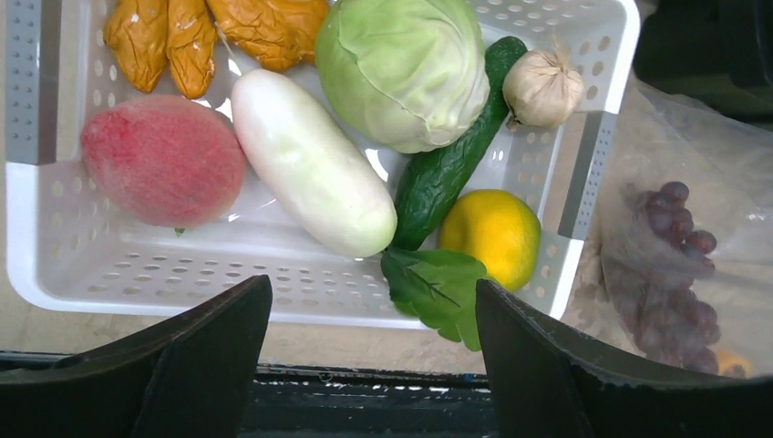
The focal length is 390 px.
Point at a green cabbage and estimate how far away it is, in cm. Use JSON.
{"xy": [401, 47], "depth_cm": 18.1}
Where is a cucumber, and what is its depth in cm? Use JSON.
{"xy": [441, 168], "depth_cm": 26.1}
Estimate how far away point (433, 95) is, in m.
0.190
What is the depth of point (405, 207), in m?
0.268
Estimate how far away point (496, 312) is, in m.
0.120
